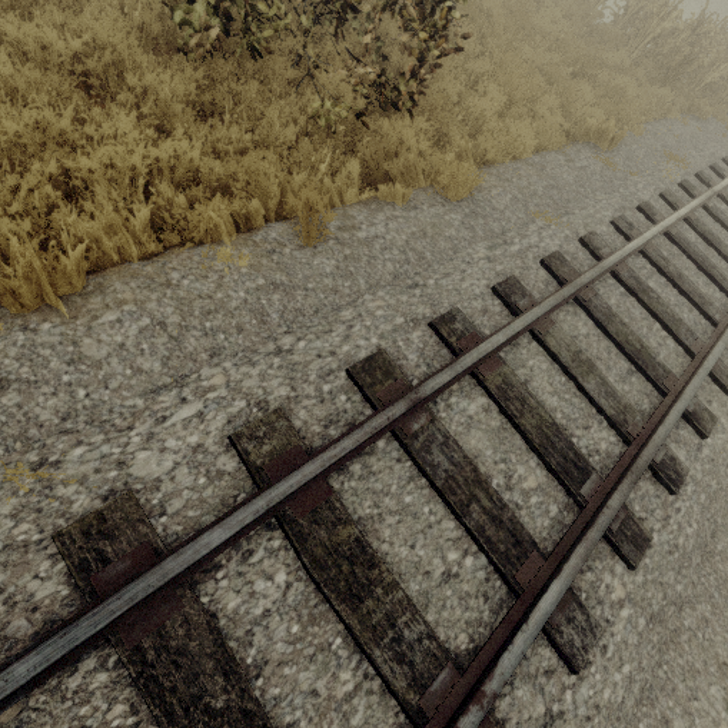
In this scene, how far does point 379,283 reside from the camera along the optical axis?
4.35m

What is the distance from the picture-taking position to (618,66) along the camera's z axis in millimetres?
11704

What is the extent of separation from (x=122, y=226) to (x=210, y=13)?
111 inches

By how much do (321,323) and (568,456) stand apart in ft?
7.72

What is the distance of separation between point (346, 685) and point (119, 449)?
1823 millimetres

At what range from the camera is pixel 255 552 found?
2621 mm

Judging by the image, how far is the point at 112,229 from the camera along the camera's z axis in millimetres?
3664

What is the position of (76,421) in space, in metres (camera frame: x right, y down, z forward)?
(-1.75, 0.35, 2.69)

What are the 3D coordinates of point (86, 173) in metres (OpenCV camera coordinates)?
(-2.29, -1.56, 3.61)

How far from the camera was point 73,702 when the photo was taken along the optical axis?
2.00 metres

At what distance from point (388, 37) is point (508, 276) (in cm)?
504

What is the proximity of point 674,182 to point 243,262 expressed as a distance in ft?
27.7

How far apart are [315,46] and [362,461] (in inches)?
257

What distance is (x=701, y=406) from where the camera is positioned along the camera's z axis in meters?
5.15

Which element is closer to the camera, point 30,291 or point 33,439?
point 33,439

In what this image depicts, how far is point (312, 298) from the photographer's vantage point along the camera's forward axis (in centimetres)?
392

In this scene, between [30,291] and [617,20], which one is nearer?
[30,291]

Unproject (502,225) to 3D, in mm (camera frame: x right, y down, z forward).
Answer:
(1697, -1720, 5753)

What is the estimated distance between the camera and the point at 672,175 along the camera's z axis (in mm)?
8715

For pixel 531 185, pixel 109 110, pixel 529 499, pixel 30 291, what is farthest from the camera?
pixel 531 185

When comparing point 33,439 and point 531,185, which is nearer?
point 33,439

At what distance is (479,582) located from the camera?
10.2 feet

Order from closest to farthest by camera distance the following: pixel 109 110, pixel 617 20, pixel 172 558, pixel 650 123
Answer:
1. pixel 172 558
2. pixel 109 110
3. pixel 650 123
4. pixel 617 20
